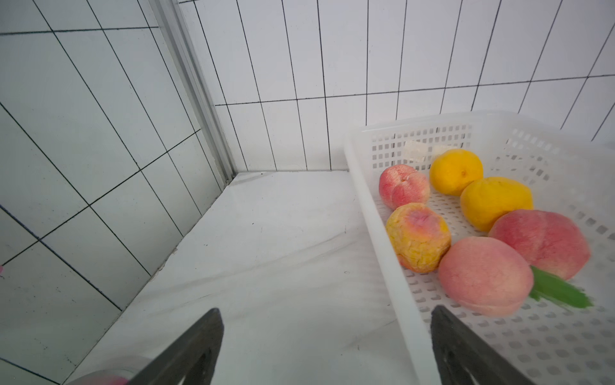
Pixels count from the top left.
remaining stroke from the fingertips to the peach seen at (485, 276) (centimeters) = 7
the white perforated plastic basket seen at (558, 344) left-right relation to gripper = right
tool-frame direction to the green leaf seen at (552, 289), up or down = down
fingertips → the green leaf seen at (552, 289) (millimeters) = 203
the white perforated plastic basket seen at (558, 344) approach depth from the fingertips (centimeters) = 5
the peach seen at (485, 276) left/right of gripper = right
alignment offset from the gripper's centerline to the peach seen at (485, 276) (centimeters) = 14 right; 5 down
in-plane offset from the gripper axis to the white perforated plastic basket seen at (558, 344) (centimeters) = 21 right; 10 down
